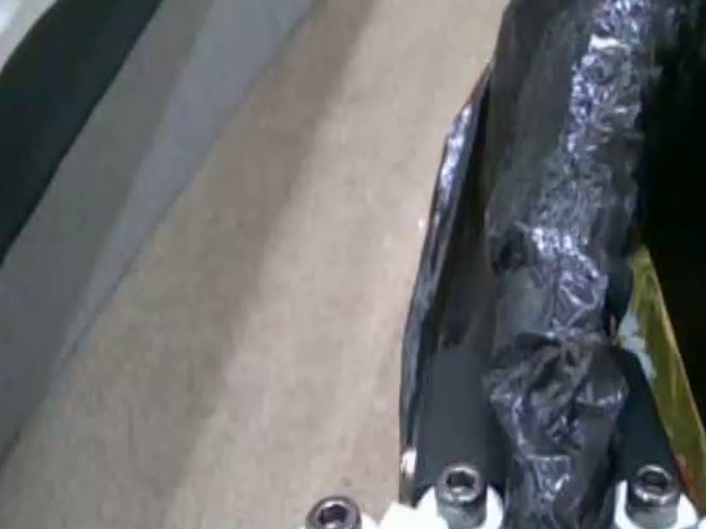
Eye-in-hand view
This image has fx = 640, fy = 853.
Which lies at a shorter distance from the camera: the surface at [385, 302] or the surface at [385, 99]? the surface at [385, 302]
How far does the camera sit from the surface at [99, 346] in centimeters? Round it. 62 centimetres
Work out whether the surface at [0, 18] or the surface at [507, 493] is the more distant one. the surface at [0, 18]
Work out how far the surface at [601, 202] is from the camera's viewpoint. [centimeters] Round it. 11 centimetres
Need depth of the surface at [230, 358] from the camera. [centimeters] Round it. 58 centimetres
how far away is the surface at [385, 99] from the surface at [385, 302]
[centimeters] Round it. 19 centimetres
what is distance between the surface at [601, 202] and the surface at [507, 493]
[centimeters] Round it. 4 centimetres
